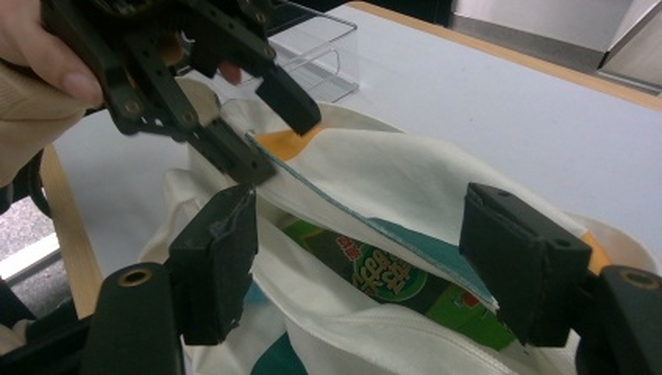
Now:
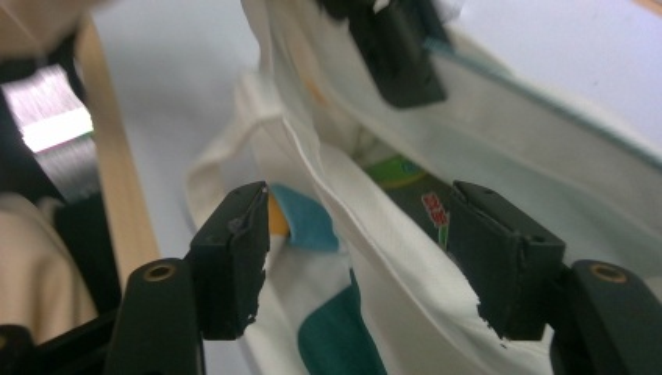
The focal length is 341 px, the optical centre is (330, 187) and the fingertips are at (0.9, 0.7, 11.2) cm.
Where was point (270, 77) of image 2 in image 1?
[188, 170]
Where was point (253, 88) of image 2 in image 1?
[172, 181]
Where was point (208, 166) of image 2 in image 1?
[157, 245]
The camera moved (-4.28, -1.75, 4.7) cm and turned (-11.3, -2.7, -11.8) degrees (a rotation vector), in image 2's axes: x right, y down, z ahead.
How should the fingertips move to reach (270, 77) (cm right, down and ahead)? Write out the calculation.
In image 1: (188, 170)
Lens distortion: small
With the camera's turn undone = (188, 170) rotated by (11.3, 2.7, 11.8) degrees = (215, 74)
Disparity in x = 215 - 270 = -55 px
Pixels from centre = 215 - 330 = -115 px
Depth = (focal length * move right - pixels from centre * move ahead) / disparity = (341 * (-4.28) - (-115) * 4.7) / (-55) = (-1459.48 - (-540.5)) / (-55) = -918.98 / (-55) = 16.7 cm
Right of the camera = (x - centre x) * depth / focal length = (270 - 330) * 16.7 / 341 = -2.9 cm
Down from the camera = (y - centre y) * depth / focal length = (77 - 187) * 16.7 / 341 = -5.4 cm
Offset = (right, down, depth) - fingertips = (-2.9, -5.4, 16.7) - (0.9, 0.7, 11.2) = (-3.8, -6.1, 5.5) cm
Between the fingers? no
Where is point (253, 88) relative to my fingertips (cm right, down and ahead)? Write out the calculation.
In image 1: (172, 181)
Lens distortion: small
With the camera's turn undone = (172, 181) rotated by (11.3, 2.7, 11.8) degrees = (198, 83)
Disparity in x = 198 - 253 = -55 px
Pixels from centre = 198 - 330 = -132 px
Depth = (focal length * move right - pixels from centre * move ahead) / disparity = (341 * (-4.28) - (-132) * 4.7) / (-55) = (-1459.48 - (-620.4)) / (-55) = -839.08 / (-55) = 15.3 cm
Right of the camera = (x - centre x) * depth / focal length = (253 - 330) * 15.3 / 341 = -3.5 cm
Down from the camera = (y - centre y) * depth / focal length = (88 - 187) * 15.3 / 341 = -4.4 cm
Offset = (right, down, depth) - fingertips = (-3.5, -4.4, 15.3) - (0.9, 0.7, 11.2) = (-4.4, -5.1, 4.1) cm
Between the fingers? no
